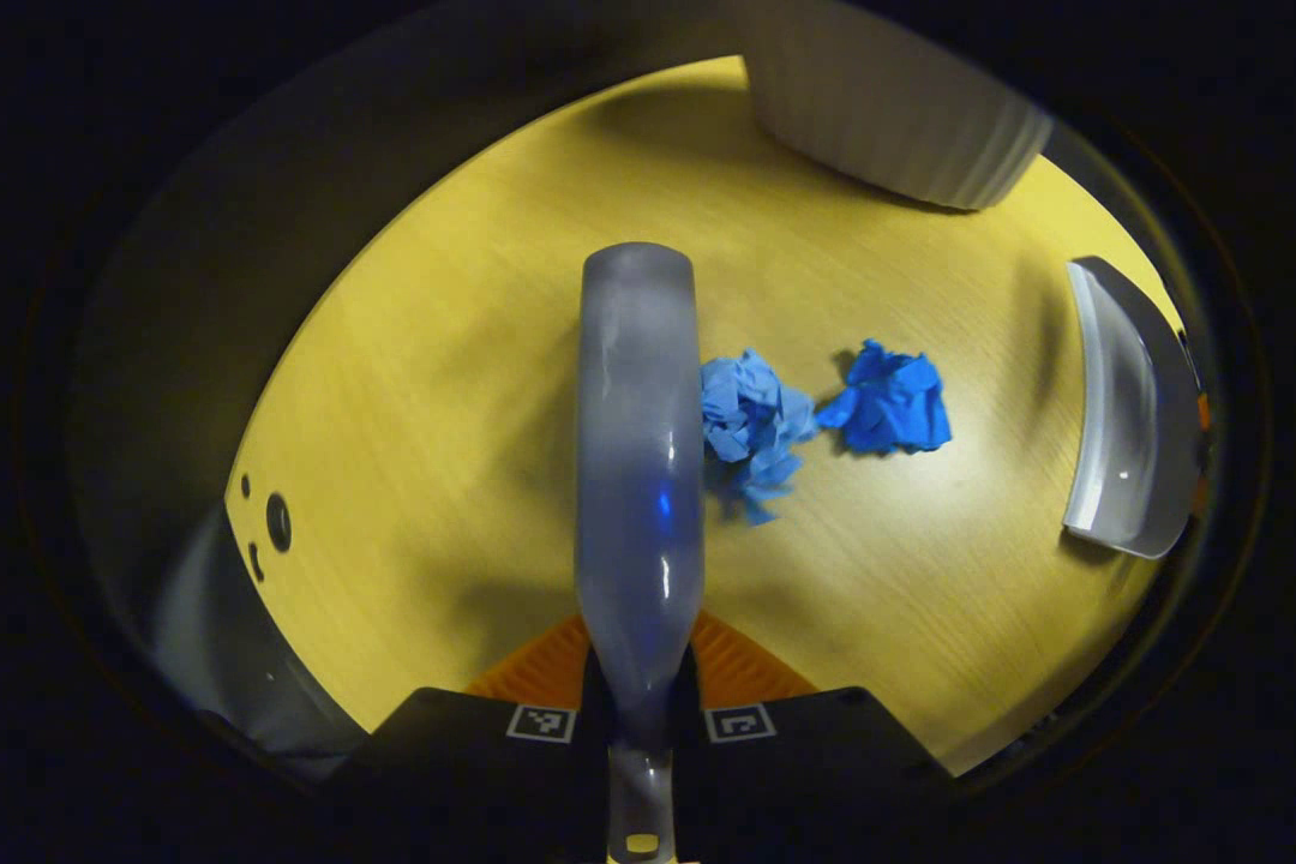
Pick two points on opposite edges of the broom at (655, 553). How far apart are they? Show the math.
Physical size ≈ 3.7 cm
Opposite edges: (575, 553), (702, 553)
Size in the image = 702 - 575 = 127 px
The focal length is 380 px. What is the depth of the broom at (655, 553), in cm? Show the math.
Distance from the camera = focal length × physical size / size in the image = 380 × 3.7 / 127 = 11.1 cm
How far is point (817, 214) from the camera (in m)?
0.15
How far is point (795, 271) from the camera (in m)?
0.15
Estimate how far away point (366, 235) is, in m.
0.21
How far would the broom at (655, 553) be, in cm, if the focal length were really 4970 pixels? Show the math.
Distance from the camera = focal length × physical size / size in the image = 4970 × 3.7 / 127 = 144.8 cm
